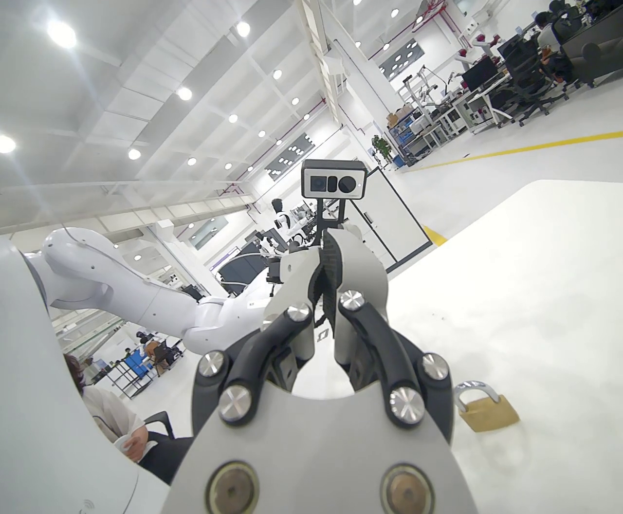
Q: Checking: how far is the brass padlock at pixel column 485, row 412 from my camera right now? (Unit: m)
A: about 0.198 m
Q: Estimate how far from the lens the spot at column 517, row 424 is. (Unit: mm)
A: about 192 mm
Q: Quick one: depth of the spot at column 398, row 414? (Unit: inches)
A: about 2.1 in
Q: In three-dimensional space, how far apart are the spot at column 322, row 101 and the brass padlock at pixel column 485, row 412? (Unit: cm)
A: about 701.9 cm
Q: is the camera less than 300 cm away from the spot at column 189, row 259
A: no
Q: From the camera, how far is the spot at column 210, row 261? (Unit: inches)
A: about 228.1 in
